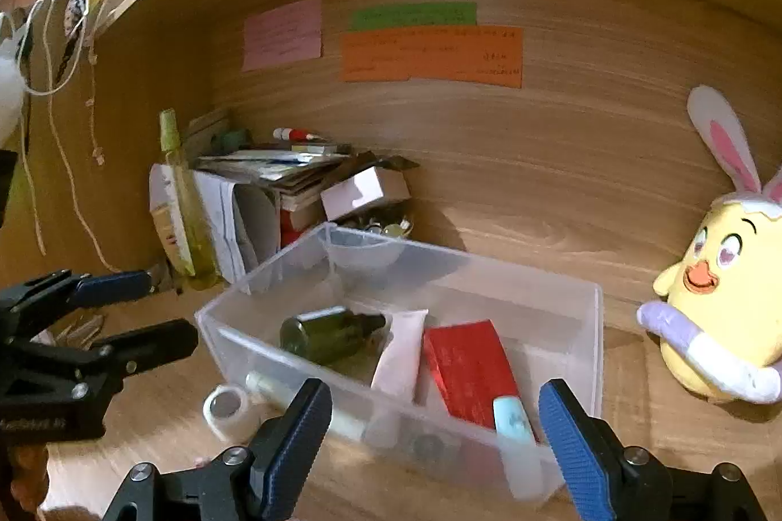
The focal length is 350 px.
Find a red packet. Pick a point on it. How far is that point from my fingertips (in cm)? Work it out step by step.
Where the fingertips would meet: pixel (435, 393), depth ≈ 12.9 cm
Red packet: pixel (468, 372), depth ≈ 25.2 cm
Forward = object depth − fingertip depth = 25.2 − 12.9 = 12.3 cm
Right of the fingertips ≈ 2.5 cm
Down from the fingertips ≈ 1.9 cm
Straight-line distance = √(forward² + right² + down²) = √(12.3² + 2.5² + 1.9²) = 12.7 cm
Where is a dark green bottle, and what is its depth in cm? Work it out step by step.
Pixel: (326, 332)
Opposite edges: (327, 309), (339, 361)
Size in the image = √((339 − 327)² + (361 − 309)²) = 53 px
True size ≈ 4.0 cm
Depth = focal length × true size ÷ size in the image = 350 × 4.0 ÷ 53 = 26.4 cm
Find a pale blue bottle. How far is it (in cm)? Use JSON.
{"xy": [514, 440], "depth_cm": 14.8}
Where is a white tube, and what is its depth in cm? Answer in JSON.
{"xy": [400, 355], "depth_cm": 27.6}
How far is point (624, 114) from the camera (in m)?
0.268
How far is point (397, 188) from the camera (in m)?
0.372
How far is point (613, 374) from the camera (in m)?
0.276
